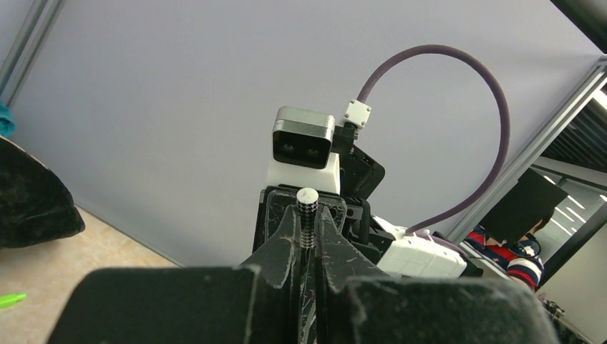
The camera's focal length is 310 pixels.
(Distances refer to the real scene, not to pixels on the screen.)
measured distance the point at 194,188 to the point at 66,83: 352 mm
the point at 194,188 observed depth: 733 mm
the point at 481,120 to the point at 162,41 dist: 724 mm
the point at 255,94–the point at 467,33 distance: 473 mm
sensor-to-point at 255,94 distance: 680 mm
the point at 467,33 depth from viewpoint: 654 mm
